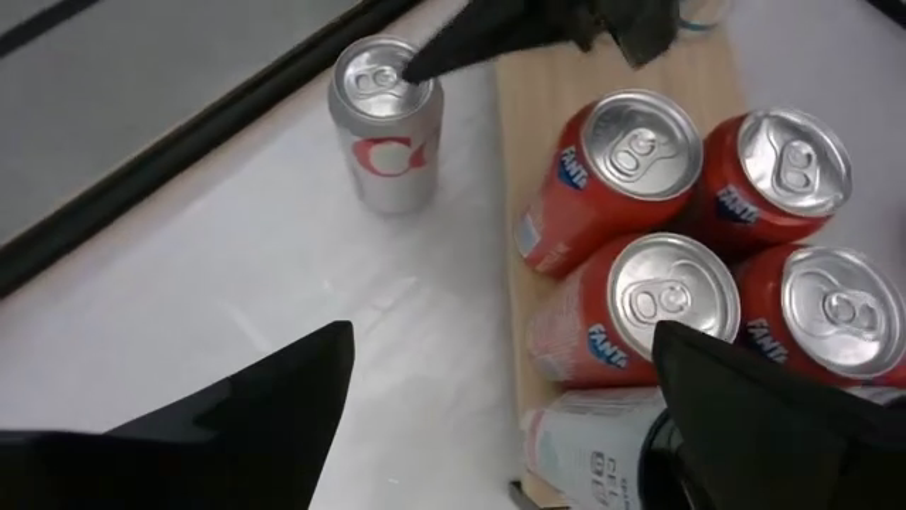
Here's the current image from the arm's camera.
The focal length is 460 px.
> Hauling the silver diet cola can at pixel x=385, y=108 over to the red can at pixel x=624, y=170, which side of the silver diet cola can at pixel x=385, y=108 is the trailing side, right or left?
left
> Were the photo reflected across its vertical midline, where would the red can at pixel x=624, y=170 end up, left or right?
left
